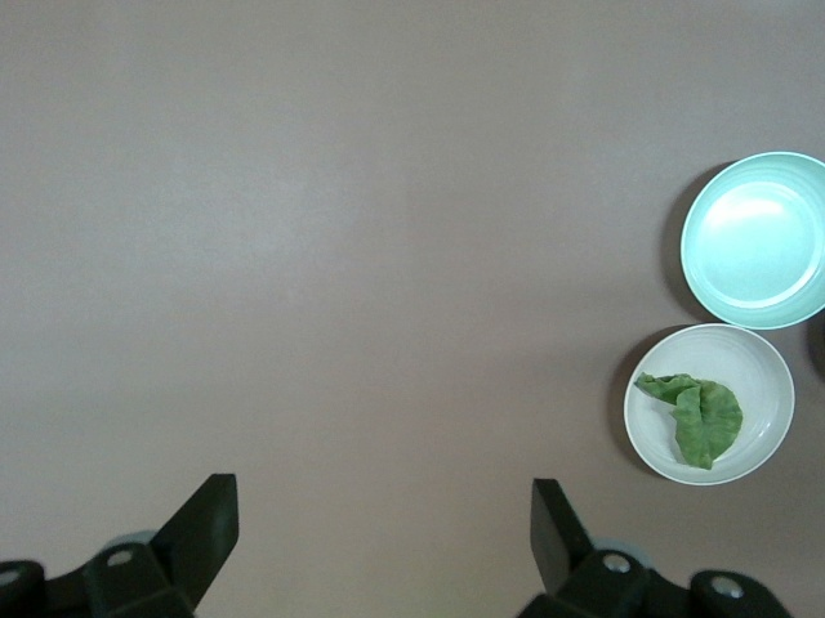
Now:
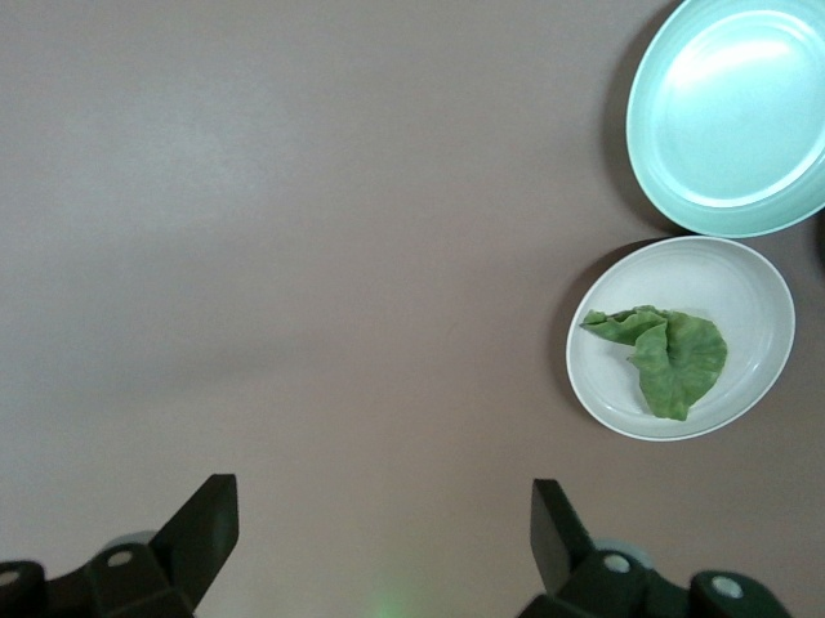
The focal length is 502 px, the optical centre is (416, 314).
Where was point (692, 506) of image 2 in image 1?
[712, 552]
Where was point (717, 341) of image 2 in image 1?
[735, 409]
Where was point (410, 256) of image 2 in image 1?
[514, 315]
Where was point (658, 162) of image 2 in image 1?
[699, 270]
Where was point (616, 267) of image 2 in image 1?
[665, 341]
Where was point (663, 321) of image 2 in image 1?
[697, 385]
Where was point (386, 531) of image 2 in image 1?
[453, 548]
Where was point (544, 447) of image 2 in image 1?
[595, 484]
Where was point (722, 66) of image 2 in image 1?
[744, 213]
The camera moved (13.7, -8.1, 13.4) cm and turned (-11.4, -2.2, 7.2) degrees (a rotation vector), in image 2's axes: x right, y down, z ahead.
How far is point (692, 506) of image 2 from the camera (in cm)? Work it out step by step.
Match in image 1: (712, 552)
Lens distortion: small
Without the rotation = (712, 552) rotated by (11.4, 2.2, -7.2) degrees = (739, 406)
Shift in y = 406 - 506 = -100 px
Pixels from centre = 406 - 314 = 92 px
Depth = (focal length * move down - pixels from centre * move ahead) / shift = (502 * (-8.1) - 92 * 13.4) / (-100) = (-4066.2 - 1232.8) / (-100) = -5299 / (-100) = 53.0 cm
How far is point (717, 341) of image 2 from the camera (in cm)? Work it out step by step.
Match in image 1: (735, 409)
Lens distortion: small
Without the rotation = (735, 409) rotated by (11.4, 2.2, -7.2) degrees = (763, 267)
Shift in y = 267 - 341 = -74 px
Pixels from centre = 267 - 314 = -47 px
Depth = (focal length * move down - pixels from centre * move ahead) / shift = (502 * (-8.1) - (-47) * 13.4) / (-74) = (-4066.2 - (-629.8)) / (-74) = -3436.4 / (-74) = 46.4 cm
